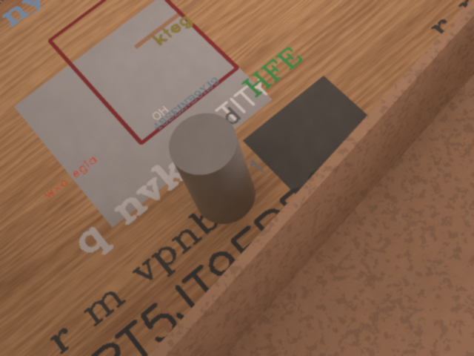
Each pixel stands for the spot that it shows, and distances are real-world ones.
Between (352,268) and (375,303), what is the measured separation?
0.024 meters

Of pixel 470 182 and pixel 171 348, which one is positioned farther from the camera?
pixel 470 182

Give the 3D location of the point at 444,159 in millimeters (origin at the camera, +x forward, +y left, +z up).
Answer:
(458, -120, 10)

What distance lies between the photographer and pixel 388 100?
399 millimetres

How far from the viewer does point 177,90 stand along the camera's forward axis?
1.689ft

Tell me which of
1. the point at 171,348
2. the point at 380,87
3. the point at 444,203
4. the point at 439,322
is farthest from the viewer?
the point at 380,87

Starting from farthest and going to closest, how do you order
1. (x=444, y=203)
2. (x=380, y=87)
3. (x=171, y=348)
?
(x=380, y=87) > (x=444, y=203) > (x=171, y=348)

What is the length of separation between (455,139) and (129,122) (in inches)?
7.97

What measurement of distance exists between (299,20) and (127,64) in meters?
0.117

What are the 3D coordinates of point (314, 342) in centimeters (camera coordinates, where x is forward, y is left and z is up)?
(42.5, -4.1, -8.8)

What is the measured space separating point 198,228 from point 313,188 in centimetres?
10.8

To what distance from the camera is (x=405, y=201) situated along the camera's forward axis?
1.479ft

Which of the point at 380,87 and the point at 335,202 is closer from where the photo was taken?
the point at 335,202

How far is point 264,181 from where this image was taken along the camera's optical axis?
47.6cm

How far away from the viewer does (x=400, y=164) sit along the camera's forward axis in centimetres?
46.1

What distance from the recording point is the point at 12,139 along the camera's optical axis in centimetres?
51.9

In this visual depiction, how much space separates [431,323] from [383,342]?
0.089 ft

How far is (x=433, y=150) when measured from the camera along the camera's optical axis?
1.515 ft

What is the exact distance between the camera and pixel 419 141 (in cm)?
46.6

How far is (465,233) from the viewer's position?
0.437m

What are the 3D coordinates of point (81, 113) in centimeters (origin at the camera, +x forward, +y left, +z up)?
(51.9, 10.2, 4.2)

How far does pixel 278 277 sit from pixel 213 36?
185mm

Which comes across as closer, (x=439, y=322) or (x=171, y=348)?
(x=171, y=348)
